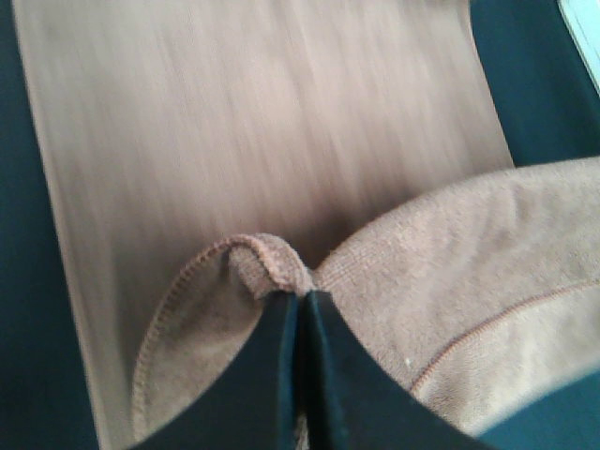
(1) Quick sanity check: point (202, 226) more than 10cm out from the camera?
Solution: Yes.
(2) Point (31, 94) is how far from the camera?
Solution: 20.9cm.
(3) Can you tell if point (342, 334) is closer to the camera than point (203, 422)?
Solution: No.
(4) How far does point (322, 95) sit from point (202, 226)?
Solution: 11.5cm.
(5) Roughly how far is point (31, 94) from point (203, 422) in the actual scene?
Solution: 19.6cm.
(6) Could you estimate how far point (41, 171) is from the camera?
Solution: 20.4cm.
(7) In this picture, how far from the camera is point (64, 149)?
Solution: 21.0cm.
